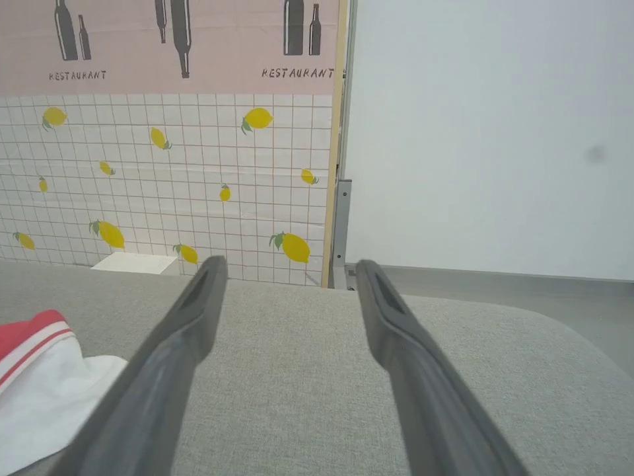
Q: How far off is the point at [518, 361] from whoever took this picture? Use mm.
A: 337 mm
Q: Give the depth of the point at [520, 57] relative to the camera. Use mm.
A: 898 mm
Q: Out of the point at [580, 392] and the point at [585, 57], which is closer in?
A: The point at [580, 392]
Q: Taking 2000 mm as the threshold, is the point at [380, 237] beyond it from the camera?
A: No
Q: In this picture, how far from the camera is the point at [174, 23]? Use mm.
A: 740 mm
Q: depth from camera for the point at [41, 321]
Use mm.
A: 243 mm
